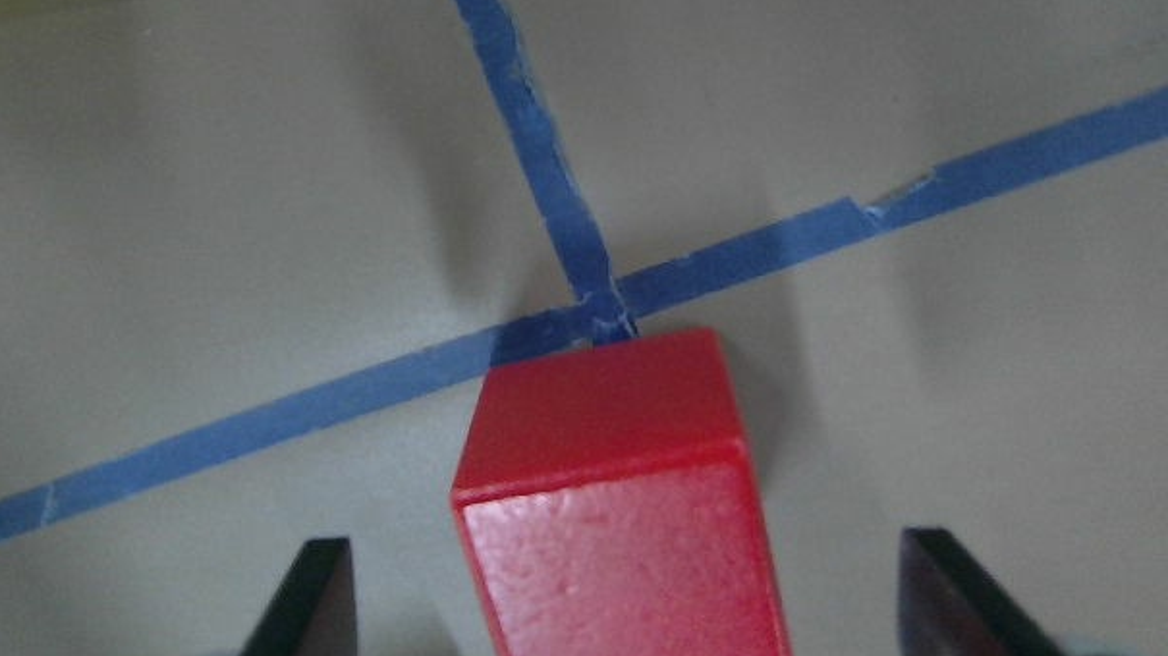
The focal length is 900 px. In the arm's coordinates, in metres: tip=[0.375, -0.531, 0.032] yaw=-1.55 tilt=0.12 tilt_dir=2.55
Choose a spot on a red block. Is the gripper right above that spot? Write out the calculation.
Red block: at (609, 500)
Spot straight below the gripper: (620, 552)
Offset right in the image ≈ -0.002 m
Offset up in the image ≈ 0.016 m
Image right, in the arm's axes = (cos(yaw), sin(yaw)) = (cos(-1.55), sin(-1.55)) = (0.021, -1.000)
Image up, in the arm's axes = (-sin(yaw), cos(yaw)) = (1.000, 0.021)
Move = offset right · image right + offset up · image up = -0.002 · (0.021, -1.000) + 0.016 · (1.000, 0.021) = (0.016, 0.002) m
New position = tip + move = (0.375, -0.531) + (0.016, 0.002) = (0.391, -0.529) m
Length of the move = √(0.016² + 0.002²) = 0.016 m
Lined up (within 0.02 m)? 0.016 < 0.02, so yes
